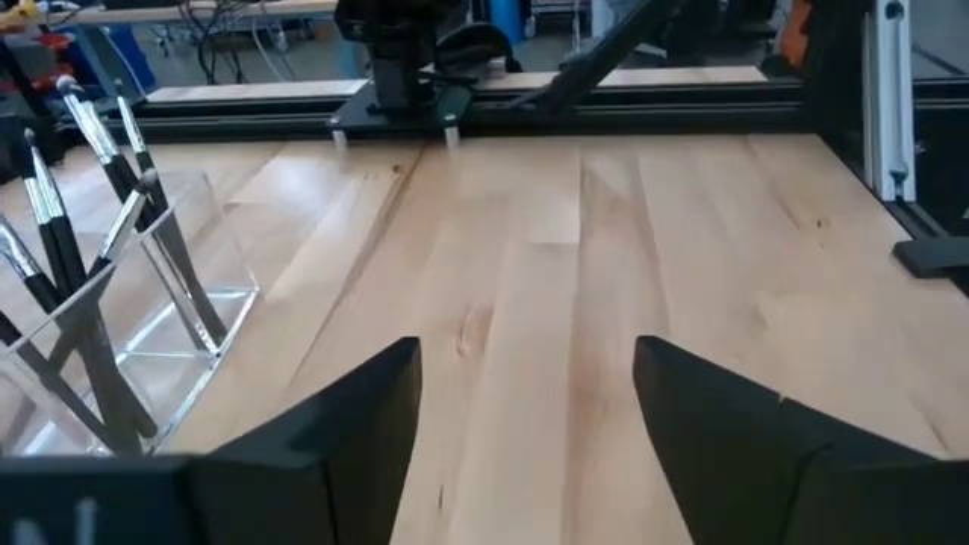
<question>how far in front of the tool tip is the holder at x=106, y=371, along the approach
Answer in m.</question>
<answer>0.080 m</answer>
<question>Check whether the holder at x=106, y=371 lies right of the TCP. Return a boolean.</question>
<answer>false</answer>
